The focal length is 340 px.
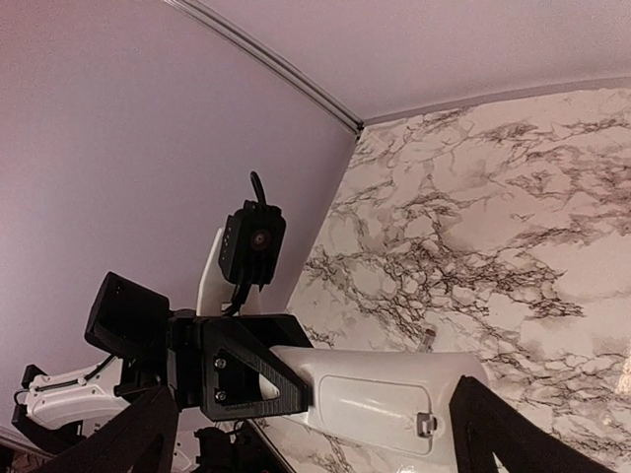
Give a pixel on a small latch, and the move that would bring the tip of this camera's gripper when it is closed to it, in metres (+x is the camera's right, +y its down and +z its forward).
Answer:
(424,425), offset (0.038, 0.014, 0.006)

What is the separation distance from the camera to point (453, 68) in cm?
51.1

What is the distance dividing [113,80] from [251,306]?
0.589 meters

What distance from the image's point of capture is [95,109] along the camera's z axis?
1.791 ft

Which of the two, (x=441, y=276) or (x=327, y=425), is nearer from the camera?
(x=327, y=425)

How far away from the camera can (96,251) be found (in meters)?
0.571

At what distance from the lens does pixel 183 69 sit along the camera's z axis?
0.632 metres

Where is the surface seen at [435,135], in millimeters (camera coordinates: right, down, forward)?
(234, -180, 576)

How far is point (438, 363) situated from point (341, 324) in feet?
1.527

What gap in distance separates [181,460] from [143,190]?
0.497 metres

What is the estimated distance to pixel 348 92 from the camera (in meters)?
0.741

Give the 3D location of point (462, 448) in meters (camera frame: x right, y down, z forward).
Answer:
(0.047, 0.065, 0.082)

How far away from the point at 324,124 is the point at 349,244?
1.132 feet

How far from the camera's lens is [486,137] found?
478 millimetres

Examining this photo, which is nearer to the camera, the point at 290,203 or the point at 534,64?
the point at 534,64

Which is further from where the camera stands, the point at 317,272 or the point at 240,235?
the point at 317,272

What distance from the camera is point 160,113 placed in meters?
0.617

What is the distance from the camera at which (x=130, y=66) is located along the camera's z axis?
22.49 inches
